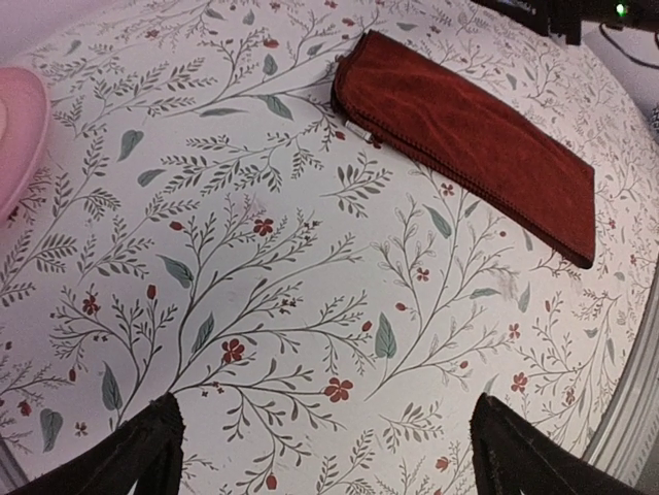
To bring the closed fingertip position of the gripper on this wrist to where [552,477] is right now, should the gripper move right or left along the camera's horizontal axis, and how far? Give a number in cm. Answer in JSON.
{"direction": "right", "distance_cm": 4.6}

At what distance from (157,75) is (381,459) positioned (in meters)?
0.37

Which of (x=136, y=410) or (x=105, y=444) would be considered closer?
(x=105, y=444)

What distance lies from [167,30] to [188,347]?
311 millimetres

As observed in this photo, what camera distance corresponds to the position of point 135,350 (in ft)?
0.66

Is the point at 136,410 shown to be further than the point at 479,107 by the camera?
No

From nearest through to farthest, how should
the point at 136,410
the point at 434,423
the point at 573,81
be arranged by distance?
1. the point at 136,410
2. the point at 434,423
3. the point at 573,81

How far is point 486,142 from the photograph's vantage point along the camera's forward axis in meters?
0.32

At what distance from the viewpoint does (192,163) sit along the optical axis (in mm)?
255

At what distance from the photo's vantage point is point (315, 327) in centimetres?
23.6

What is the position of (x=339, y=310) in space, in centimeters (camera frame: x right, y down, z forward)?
(0.9, 4.8, 24.4)

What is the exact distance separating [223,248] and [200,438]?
0.13 meters

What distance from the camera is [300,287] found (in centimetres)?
24.3

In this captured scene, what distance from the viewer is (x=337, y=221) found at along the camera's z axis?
0.27 metres

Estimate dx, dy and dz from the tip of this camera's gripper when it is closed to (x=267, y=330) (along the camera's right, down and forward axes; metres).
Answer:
(-0.040, 0.007, 0.135)

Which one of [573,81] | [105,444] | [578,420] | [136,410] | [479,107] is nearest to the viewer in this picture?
[105,444]

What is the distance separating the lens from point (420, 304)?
0.26 metres

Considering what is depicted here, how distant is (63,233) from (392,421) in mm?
279

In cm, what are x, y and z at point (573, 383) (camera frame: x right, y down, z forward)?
(24.3, 13.9, 26.9)

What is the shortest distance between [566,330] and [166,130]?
0.41 m

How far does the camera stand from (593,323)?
29.9 cm

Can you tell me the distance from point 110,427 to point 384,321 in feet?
0.68

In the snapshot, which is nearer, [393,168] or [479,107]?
[393,168]

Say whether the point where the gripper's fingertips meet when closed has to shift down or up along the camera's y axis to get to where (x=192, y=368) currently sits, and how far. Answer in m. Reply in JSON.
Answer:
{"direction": "down", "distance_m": 0.031}

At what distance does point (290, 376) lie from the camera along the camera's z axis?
0.726 ft

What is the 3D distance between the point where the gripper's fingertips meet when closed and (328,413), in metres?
0.14

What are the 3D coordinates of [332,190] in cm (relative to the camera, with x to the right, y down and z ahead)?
(0.4, -4.1, 27.4)
